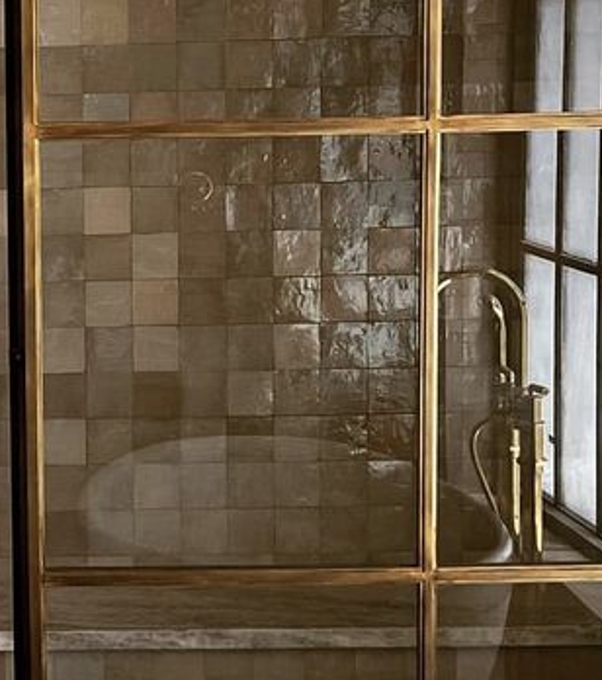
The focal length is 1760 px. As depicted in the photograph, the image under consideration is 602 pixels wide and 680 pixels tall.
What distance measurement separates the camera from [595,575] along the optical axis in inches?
116

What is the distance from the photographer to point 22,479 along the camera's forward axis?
288 cm

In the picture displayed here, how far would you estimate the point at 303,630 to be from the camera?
9.60 feet

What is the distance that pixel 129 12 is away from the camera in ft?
9.11

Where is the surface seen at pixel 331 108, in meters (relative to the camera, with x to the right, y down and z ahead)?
(0.05, -0.37, 2.81)

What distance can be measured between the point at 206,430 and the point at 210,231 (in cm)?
32

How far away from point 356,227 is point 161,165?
0.33 meters

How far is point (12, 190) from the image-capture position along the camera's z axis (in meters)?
2.84

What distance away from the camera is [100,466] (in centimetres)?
288

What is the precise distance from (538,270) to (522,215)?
91 millimetres

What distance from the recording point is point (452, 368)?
9.44ft

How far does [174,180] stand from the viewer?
2.81 meters

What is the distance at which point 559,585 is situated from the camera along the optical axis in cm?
294

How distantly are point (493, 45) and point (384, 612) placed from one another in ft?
3.08

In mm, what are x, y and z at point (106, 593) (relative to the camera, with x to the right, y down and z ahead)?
(-321, 418, 2905)

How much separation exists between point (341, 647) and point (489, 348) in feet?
1.81

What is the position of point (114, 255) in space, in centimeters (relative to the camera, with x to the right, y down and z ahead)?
(-30, -14, 283)

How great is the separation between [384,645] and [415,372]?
18.1 inches
